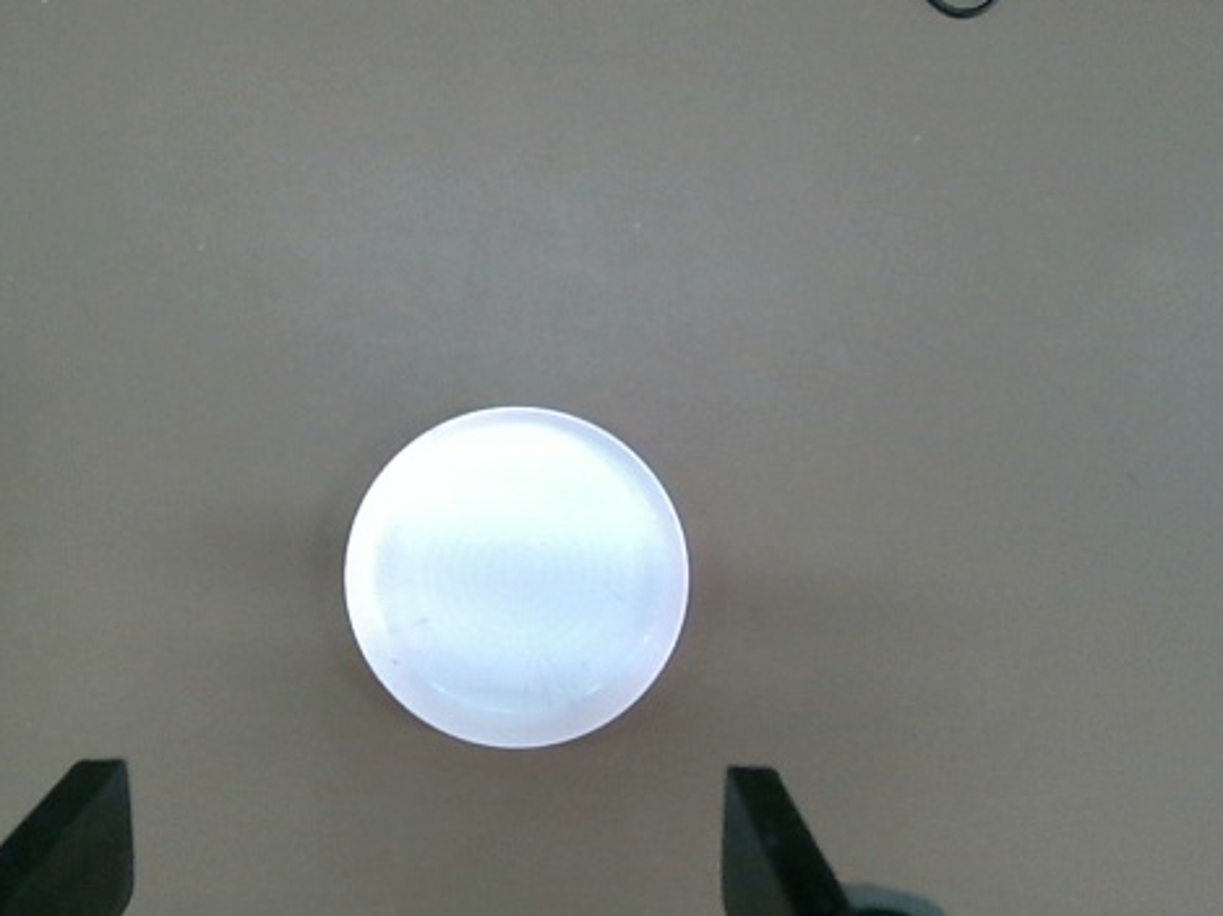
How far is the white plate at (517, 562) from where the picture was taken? 552 mm.
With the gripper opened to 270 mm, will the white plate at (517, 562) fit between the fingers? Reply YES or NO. YES.
